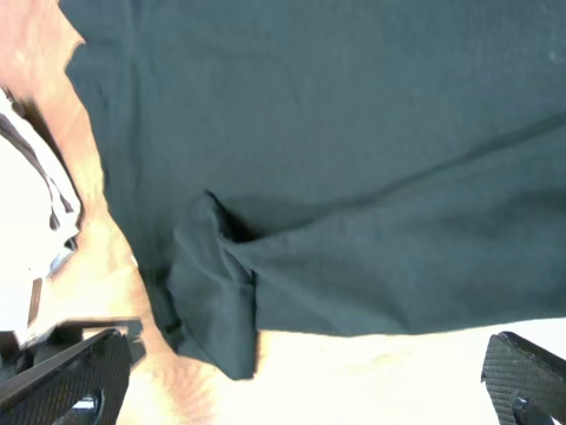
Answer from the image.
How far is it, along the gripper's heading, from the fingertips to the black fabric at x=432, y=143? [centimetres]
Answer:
About 17.3 centimetres along the axis.
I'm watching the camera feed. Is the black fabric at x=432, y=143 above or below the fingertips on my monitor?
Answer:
In the photo, the black fabric at x=432, y=143 is above the fingertips.
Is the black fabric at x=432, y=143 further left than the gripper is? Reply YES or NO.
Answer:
NO
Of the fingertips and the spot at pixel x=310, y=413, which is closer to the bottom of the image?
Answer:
The spot at pixel x=310, y=413 is nearer the bottom of the image than the fingertips.
